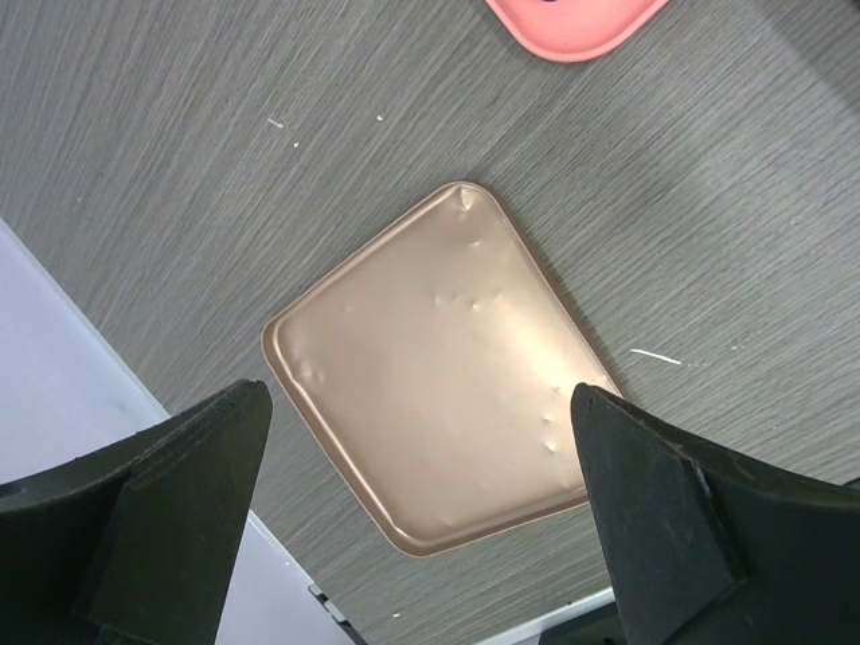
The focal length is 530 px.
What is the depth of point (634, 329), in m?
0.262
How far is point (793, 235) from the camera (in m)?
0.224
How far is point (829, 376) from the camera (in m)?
0.236
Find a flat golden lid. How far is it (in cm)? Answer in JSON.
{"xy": [430, 336], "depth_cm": 30.5}
